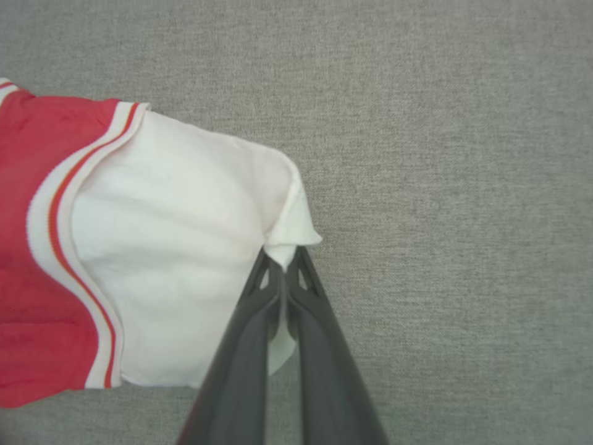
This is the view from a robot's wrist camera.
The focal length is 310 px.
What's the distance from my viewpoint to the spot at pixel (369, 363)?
5.3in
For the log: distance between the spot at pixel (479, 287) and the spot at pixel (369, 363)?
2.3in
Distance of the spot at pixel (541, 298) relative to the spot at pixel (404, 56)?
5.0in
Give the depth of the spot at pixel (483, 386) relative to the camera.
5.2in
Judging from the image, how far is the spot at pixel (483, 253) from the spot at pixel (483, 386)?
2.2in
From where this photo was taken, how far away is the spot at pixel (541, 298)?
5.4in
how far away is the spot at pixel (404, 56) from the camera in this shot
6.0in
